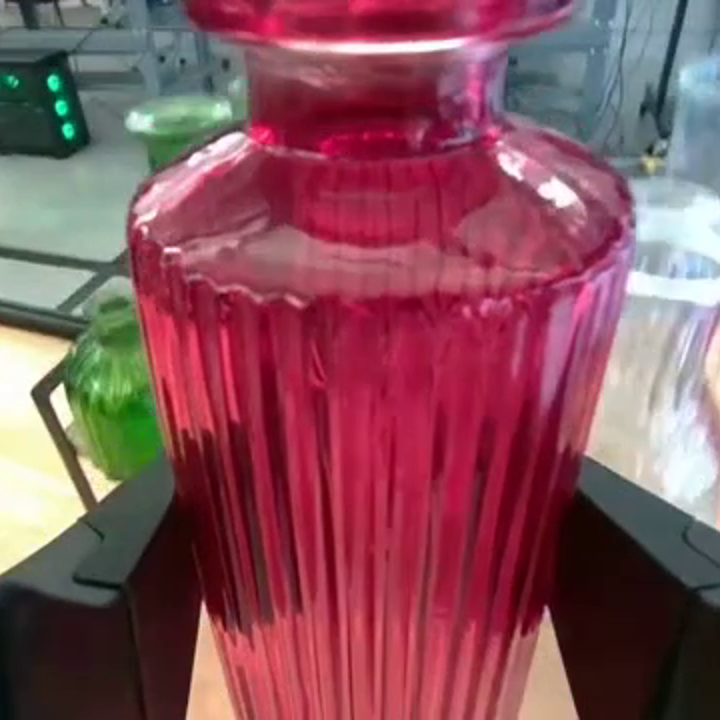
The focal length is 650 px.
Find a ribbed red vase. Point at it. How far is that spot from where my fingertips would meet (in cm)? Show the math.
Where the fingertips would meet: pixel (377, 467), depth ~ 10.9 cm
Ribbed red vase: pixel (377, 381), depth ~ 6.2 cm
Forward = object depth - fingertip depth = 6.2 - 10.9 = -4.7 cm
Right of the fingertips ~ -0.5 cm
Down from the fingertips ~ -1.6 cm
Straight-line distance = sqrt(forward**2 + right**2 + down**2) = sqrt((-4.7)**2 + (-0.5)**2 + (-1.6)**2) = 5.0 cm
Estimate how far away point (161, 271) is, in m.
0.067
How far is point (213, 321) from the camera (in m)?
0.065
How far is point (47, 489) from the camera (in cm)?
49.7
